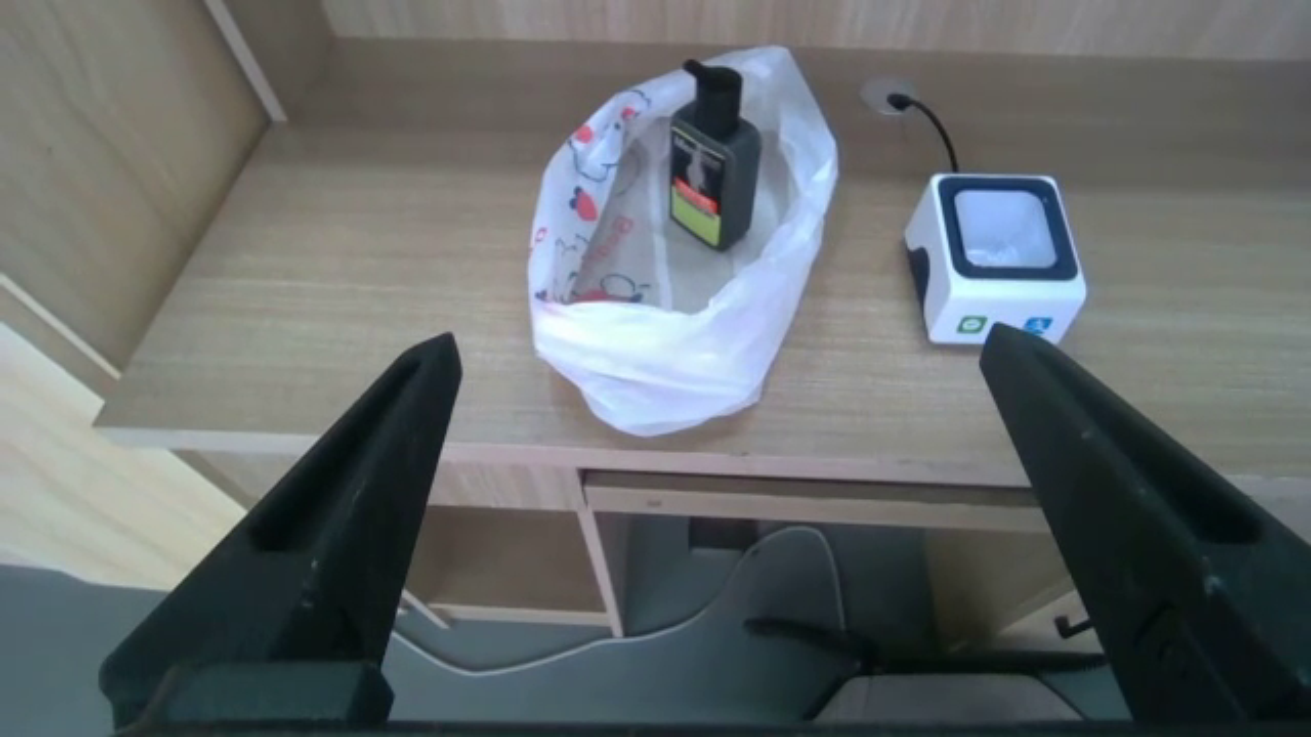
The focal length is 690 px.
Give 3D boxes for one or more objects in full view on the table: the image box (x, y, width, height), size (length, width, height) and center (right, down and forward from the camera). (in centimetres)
1. white cube device: [905, 174, 181, 170]; [10.7, 9.6, 6.7]; [23.8, -7.4, 49.5] cm

